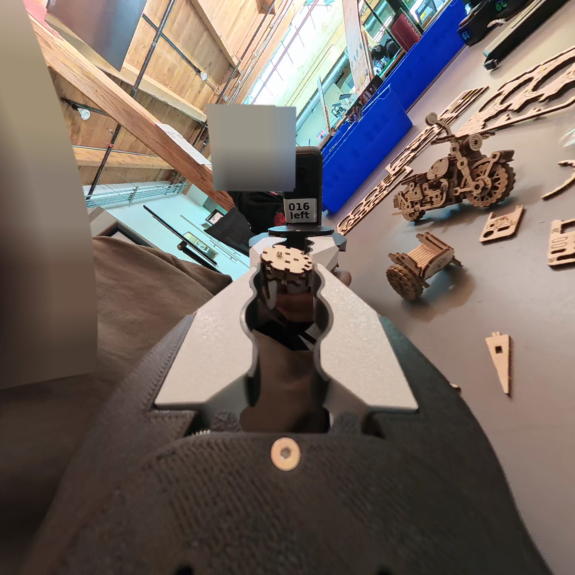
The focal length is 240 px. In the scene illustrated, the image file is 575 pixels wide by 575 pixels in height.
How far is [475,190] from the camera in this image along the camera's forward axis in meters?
0.20

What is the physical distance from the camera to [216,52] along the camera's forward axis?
433.1cm

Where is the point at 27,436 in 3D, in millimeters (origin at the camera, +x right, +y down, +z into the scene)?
(-157, 90, 146)

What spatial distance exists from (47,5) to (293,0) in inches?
192.47

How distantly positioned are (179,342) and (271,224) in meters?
1.22

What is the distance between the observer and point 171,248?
3.95 meters

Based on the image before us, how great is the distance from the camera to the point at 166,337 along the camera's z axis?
8.4 centimetres

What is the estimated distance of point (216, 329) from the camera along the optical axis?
0.282 ft

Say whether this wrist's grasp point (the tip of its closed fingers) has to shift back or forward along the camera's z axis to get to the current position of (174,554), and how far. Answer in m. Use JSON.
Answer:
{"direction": "back", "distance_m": 0.115}

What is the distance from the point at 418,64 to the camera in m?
0.70

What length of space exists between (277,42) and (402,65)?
6.07m

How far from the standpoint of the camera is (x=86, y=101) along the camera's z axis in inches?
113.09

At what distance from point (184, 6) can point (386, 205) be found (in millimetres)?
4860

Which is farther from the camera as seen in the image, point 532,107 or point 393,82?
point 393,82

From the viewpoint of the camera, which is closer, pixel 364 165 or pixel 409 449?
pixel 409 449

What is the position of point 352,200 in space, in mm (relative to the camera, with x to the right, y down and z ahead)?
(159, -212, 591)

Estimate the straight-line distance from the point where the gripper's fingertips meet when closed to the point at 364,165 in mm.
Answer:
567

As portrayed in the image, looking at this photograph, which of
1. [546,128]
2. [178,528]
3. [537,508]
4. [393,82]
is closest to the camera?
[178,528]

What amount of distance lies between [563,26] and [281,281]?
19.30 inches

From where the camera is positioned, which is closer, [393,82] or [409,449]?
[409,449]

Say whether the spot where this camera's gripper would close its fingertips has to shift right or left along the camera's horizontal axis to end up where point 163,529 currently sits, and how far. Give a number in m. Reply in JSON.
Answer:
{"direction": "left", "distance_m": 0.021}

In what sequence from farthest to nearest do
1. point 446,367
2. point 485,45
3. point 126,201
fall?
1. point 126,201
2. point 485,45
3. point 446,367

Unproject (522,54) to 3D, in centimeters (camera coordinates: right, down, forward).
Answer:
(32.9, -32.6, 33.8)

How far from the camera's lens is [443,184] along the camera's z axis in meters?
0.22

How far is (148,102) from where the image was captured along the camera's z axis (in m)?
3.61

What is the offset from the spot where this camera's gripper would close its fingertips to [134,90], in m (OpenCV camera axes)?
(-1.903, -2.441, 2.855)

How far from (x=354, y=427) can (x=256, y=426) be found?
18.2 centimetres
